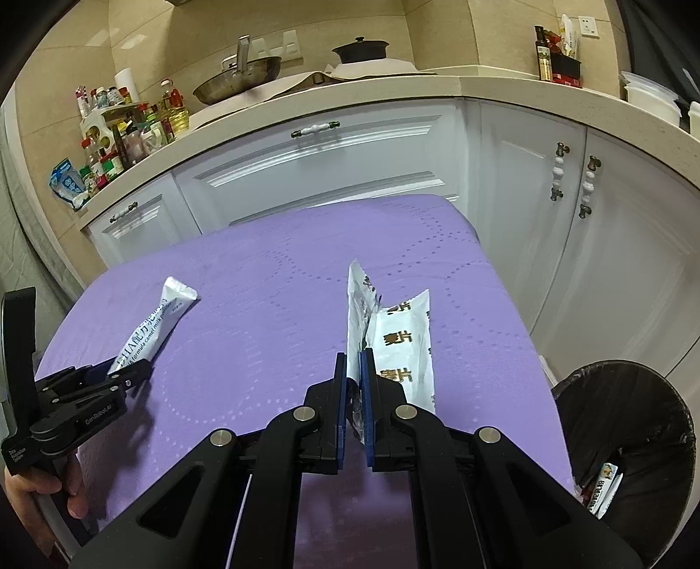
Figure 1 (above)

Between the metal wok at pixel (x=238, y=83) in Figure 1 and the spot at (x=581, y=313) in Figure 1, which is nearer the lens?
spot at (x=581, y=313) in Figure 1
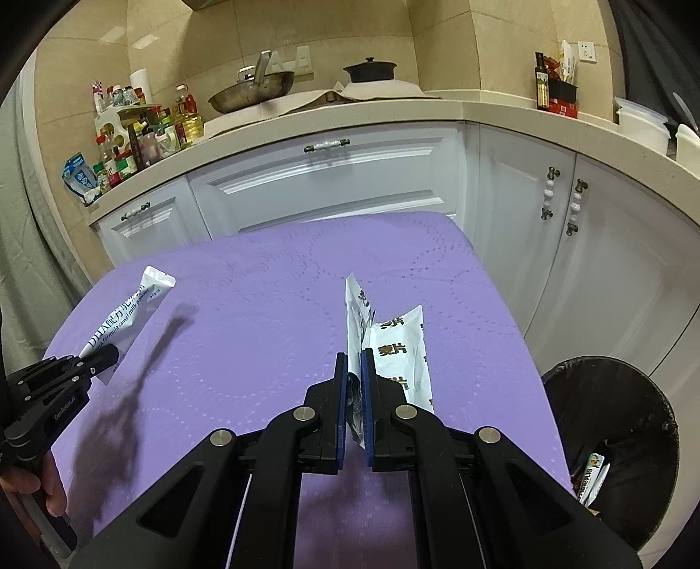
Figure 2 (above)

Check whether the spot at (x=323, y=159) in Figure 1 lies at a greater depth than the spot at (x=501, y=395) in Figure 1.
Yep.
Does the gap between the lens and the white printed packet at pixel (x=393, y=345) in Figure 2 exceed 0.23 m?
Nope.
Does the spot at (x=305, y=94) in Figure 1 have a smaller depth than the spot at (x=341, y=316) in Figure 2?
Nope.
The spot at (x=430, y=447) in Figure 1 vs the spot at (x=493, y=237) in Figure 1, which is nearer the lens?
spot at (x=430, y=447) in Figure 1
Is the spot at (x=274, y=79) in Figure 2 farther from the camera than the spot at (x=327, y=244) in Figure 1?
Yep.
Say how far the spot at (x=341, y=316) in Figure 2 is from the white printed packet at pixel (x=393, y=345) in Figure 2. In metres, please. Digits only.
0.110
